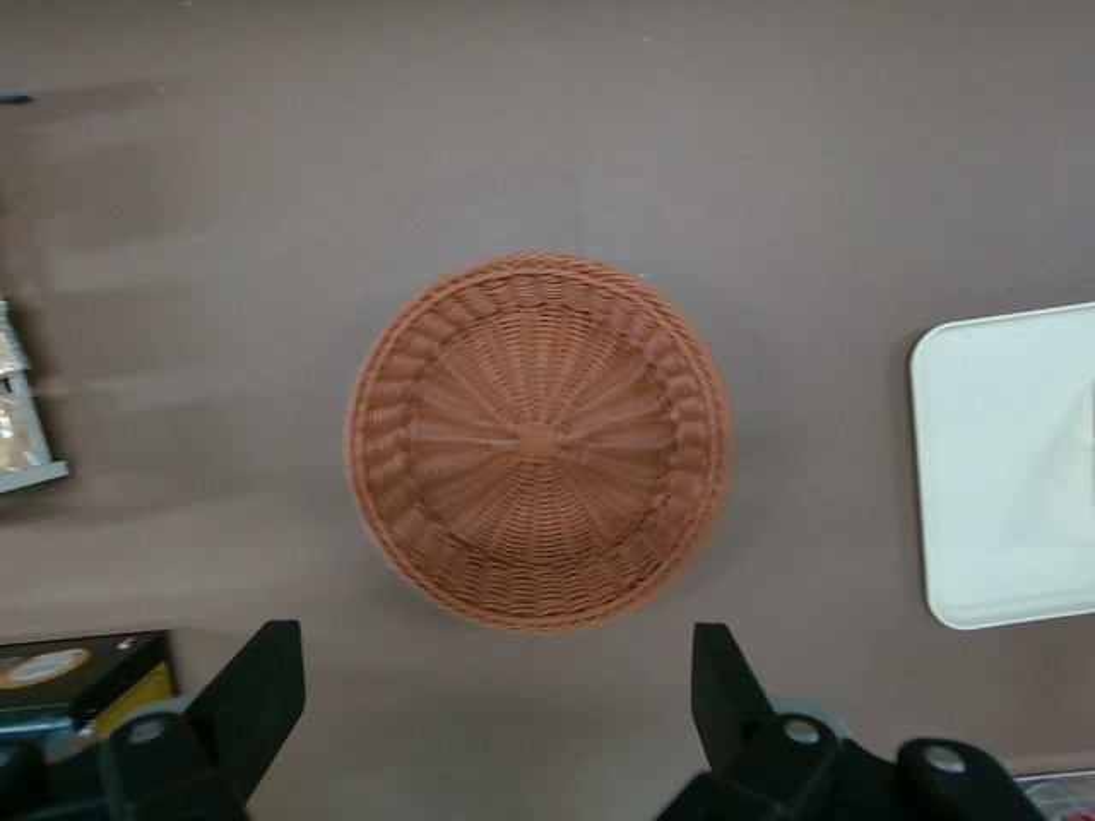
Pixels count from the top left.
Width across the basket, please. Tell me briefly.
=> Close to 289 mm.
